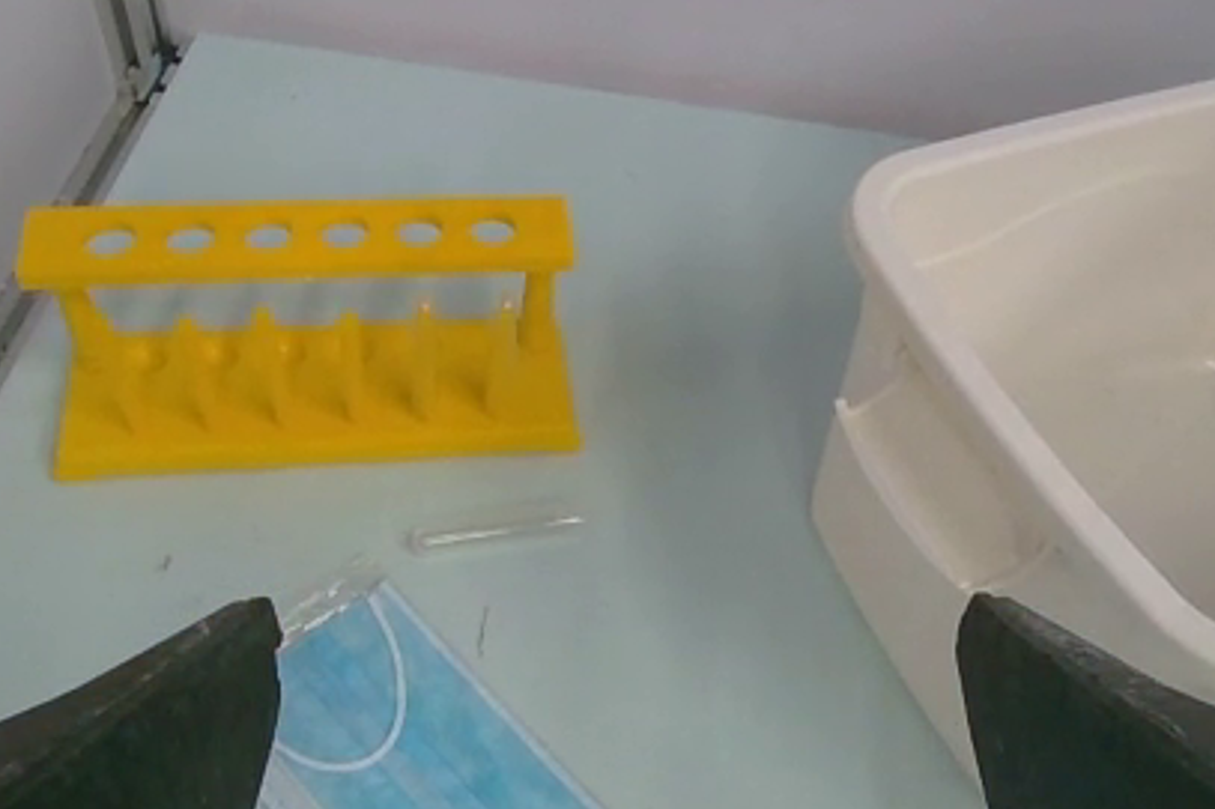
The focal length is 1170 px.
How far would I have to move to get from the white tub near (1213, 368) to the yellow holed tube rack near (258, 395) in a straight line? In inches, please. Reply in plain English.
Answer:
Just about 19.6 inches.
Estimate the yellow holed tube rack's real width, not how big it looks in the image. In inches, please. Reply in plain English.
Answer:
It measures about 4.5 inches.
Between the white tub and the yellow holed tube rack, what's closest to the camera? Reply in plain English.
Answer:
Looks like the yellow holed tube rack.
